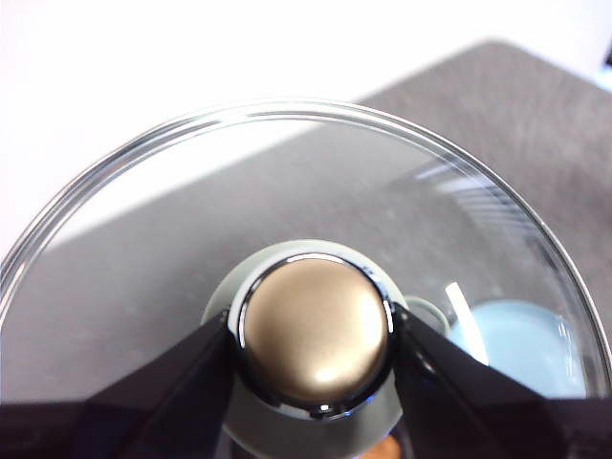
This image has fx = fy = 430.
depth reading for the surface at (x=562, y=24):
1168 mm
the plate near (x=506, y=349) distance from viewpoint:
544 mm
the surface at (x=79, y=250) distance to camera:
706 mm
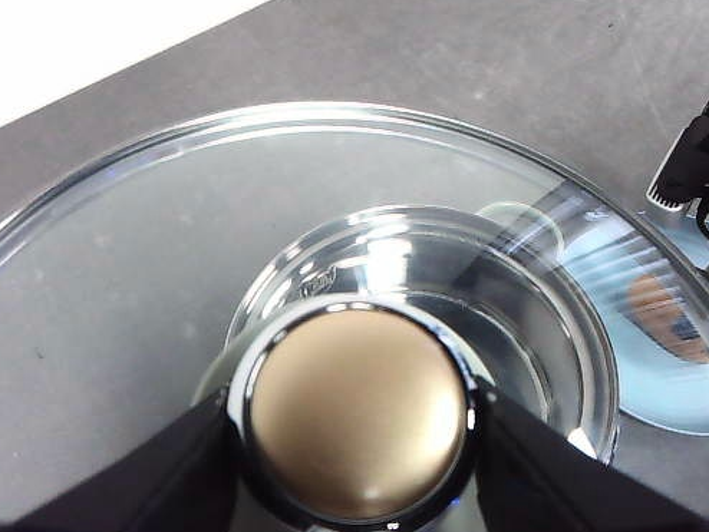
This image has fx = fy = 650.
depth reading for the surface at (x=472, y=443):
115 mm
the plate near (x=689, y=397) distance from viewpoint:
514 mm
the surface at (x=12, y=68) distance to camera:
682 mm
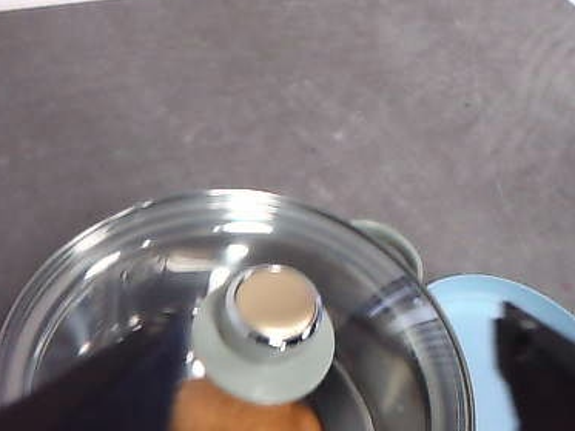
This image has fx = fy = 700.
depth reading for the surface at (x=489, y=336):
585 mm
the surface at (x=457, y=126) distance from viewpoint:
786 mm
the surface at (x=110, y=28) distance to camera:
769 mm
